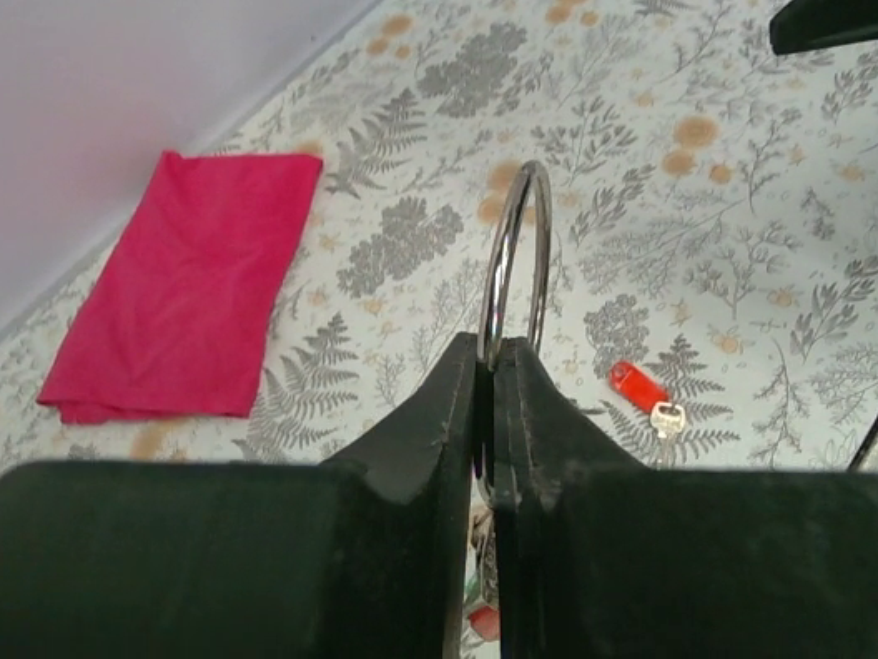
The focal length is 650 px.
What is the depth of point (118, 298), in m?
0.634
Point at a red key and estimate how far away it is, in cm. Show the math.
Position in the image: (631, 380)
Opposite edges: (612, 367), (658, 403)
Size in the image = √((658 − 612)² + (403 − 367)²) = 58 px
Physical size ≈ 4.3 cm
Distance = focal length × physical size ÷ size in the image = 650 × 4.3 ÷ 58 = 48.2 cm
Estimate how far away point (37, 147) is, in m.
0.636
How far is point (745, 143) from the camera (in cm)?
59.1
